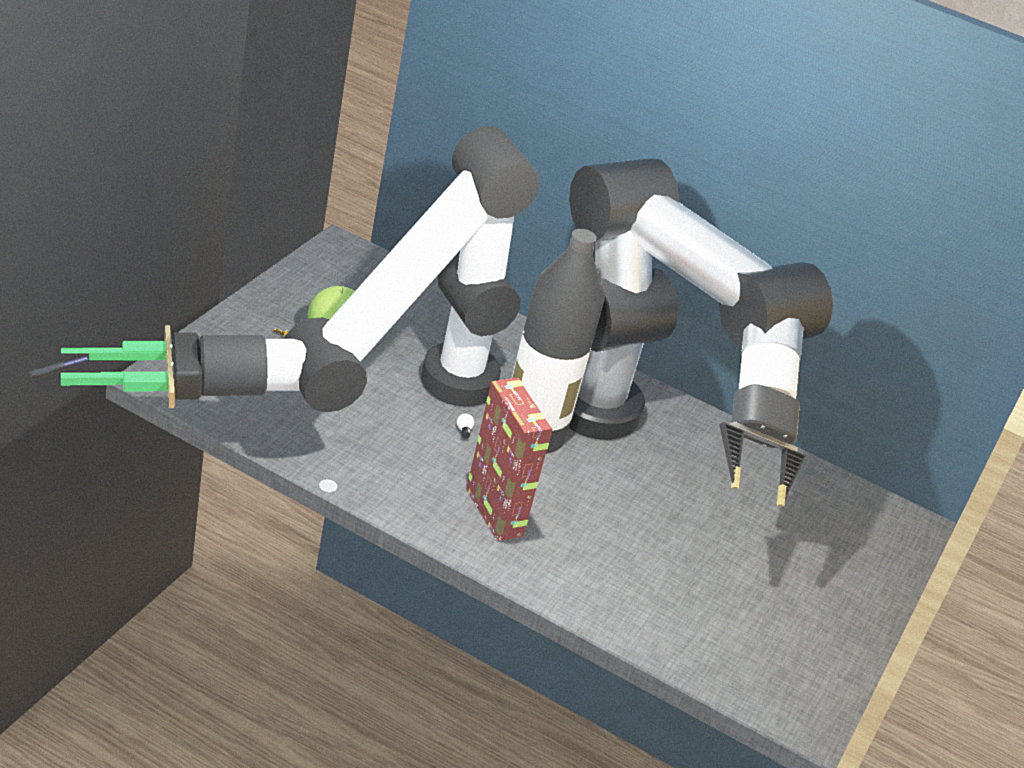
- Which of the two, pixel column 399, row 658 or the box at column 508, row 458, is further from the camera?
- pixel column 399, row 658
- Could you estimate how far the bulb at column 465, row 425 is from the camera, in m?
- 2.08 m
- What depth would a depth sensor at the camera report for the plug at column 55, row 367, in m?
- 1.86 m
